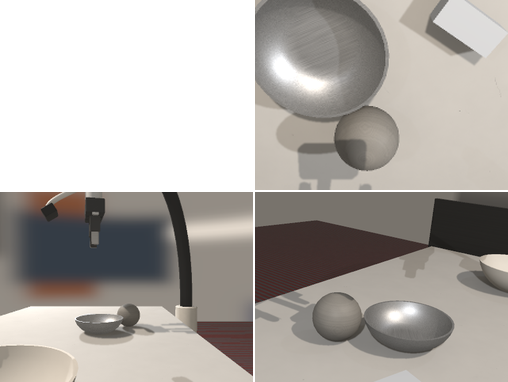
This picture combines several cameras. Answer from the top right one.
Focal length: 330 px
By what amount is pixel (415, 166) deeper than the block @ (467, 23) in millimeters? Approx. 110 millimetres
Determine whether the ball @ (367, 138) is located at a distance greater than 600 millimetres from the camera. No
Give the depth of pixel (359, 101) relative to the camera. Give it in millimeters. Approx. 316 millimetres
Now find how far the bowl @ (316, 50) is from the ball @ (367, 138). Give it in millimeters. Approx. 99 millimetres
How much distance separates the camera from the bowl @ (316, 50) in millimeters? Approx. 320 millimetres
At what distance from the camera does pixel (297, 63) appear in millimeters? Approx. 326 millimetres
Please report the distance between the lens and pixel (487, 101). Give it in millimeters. Approx. 353 millimetres
